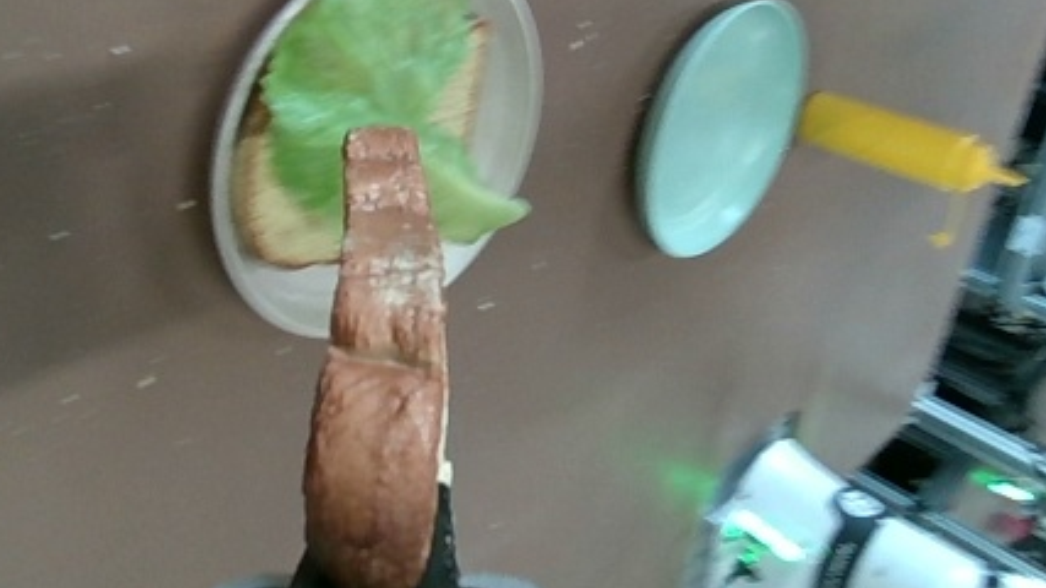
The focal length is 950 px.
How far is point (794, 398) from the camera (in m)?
1.126
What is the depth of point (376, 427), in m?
0.124
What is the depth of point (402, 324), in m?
0.139
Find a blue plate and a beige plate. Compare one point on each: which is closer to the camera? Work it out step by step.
Blue plate: pixel (728, 99), depth ≈ 72.3 cm
Beige plate: pixel (287, 300), depth ≈ 45.9 cm
Depths: 45.9 < 72.3
Closer to the camera: beige plate
